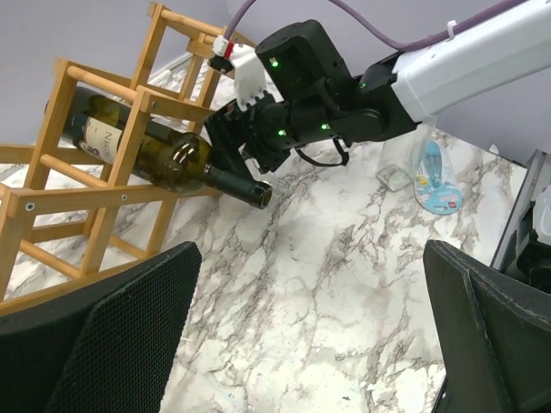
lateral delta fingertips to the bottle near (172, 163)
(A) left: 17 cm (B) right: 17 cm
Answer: A
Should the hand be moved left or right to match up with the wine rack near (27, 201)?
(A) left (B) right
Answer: A
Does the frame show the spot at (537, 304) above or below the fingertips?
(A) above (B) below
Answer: B
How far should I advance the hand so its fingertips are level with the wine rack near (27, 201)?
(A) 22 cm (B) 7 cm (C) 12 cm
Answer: C
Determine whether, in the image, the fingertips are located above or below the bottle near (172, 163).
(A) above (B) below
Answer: B
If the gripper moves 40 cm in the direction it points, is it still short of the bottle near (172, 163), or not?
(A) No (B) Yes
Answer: A
